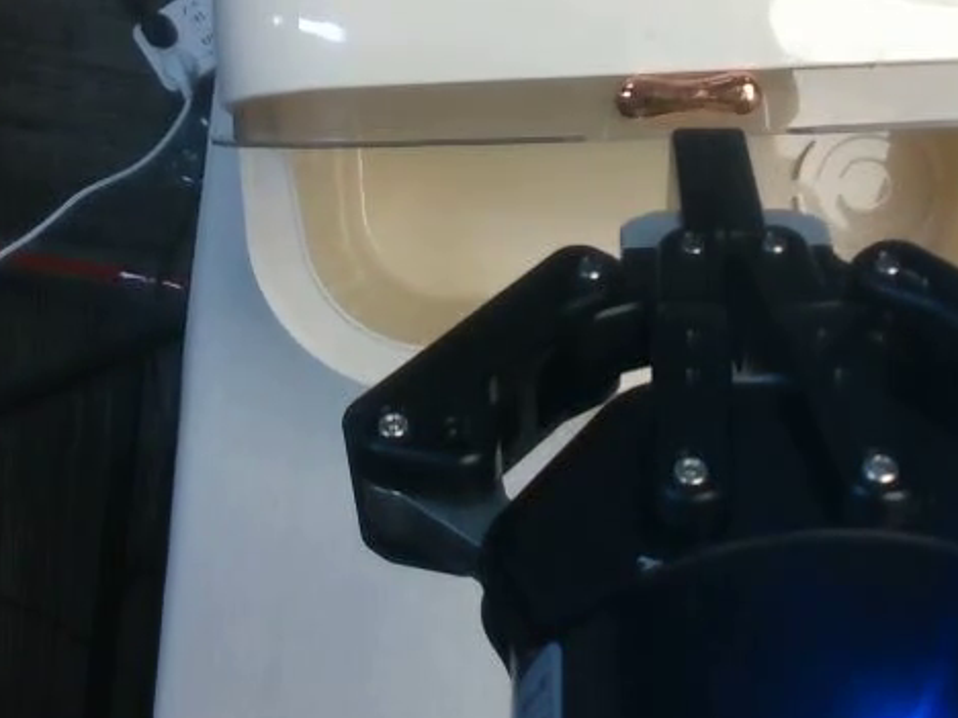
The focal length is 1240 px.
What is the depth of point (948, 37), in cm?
36.4
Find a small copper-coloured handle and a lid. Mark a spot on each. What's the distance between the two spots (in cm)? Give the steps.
Small copper-coloured handle: pixel (660, 95), depth ≈ 37.2 cm
Lid: pixel (406, 3), depth ≈ 37.8 cm
Offset across the image ≈ 8.2 cm
Depth offset = 37.8 − 37.2 = 0.6 cm
Distance = √(offset across the image² + depth offset²) = √(8.2² + 0.6²) = 8.2 cm
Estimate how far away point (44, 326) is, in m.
1.525
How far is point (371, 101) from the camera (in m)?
0.382
